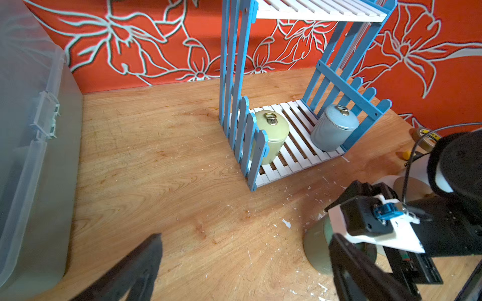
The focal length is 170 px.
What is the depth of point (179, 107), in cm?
47.4
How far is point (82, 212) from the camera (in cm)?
29.0
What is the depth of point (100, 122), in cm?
40.2
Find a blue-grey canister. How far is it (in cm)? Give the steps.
Location: (337, 123)
Endpoints: (320, 116), (345, 139)
Apparent span = sqrt((345 - 320)^2 + (139 - 116)^2) = 34 px
True span: about 7.7 cm
Depth = focal length * true span / apparent span = 170 * 7.7 / 34 = 38.5 cm
